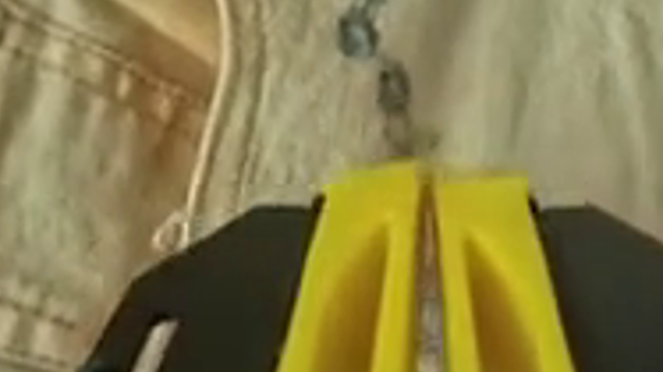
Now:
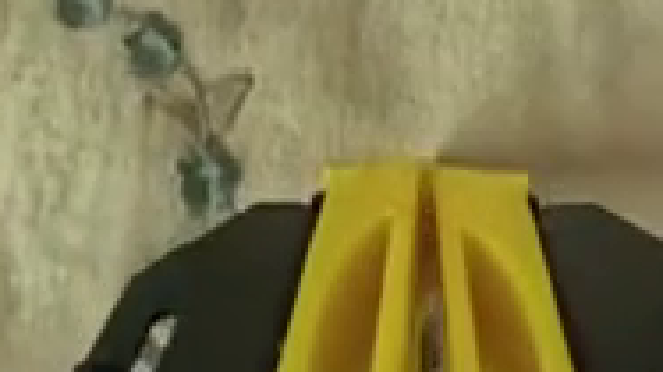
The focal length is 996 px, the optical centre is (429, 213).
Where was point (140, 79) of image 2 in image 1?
[382, 112]
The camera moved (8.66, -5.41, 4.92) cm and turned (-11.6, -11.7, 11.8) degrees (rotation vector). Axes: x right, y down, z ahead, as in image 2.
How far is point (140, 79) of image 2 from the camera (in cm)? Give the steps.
In image 1: (382, 112)
Lens distortion: too large to triangulate
Depth ≈ 20.4 cm
